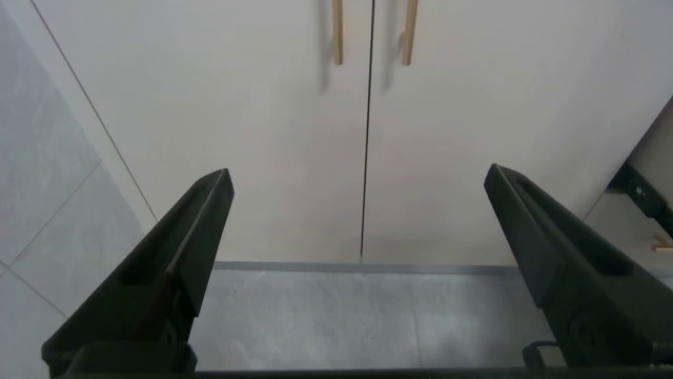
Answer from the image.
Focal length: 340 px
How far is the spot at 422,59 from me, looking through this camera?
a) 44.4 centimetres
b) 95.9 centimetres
a) 44.4 centimetres
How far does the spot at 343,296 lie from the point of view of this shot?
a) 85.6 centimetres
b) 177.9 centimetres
a) 85.6 centimetres
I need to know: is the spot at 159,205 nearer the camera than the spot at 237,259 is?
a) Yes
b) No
a) Yes
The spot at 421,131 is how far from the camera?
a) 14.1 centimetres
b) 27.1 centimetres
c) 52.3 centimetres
c) 52.3 centimetres
